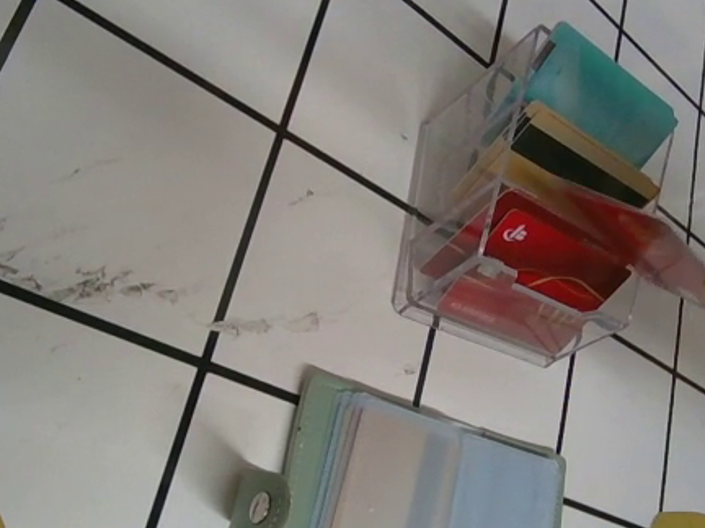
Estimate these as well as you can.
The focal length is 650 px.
* **depth of the spot at <447, 209>:** 0.28 m
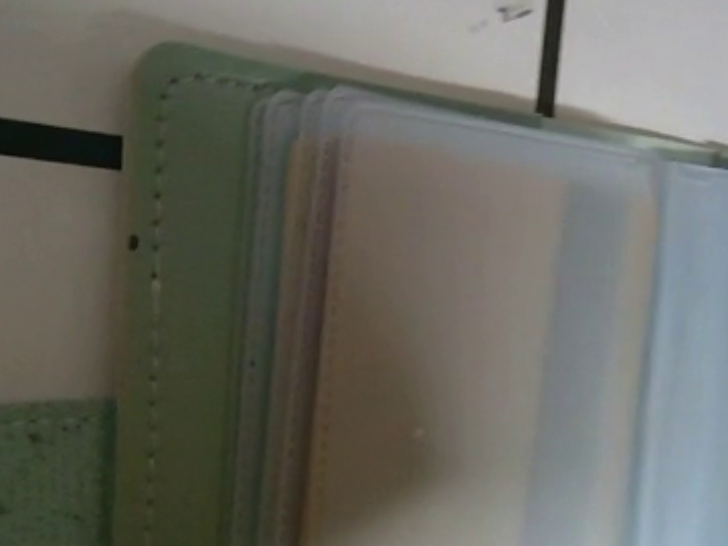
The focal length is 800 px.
* **depth of the spot at <89, 280>:** 0.10 m
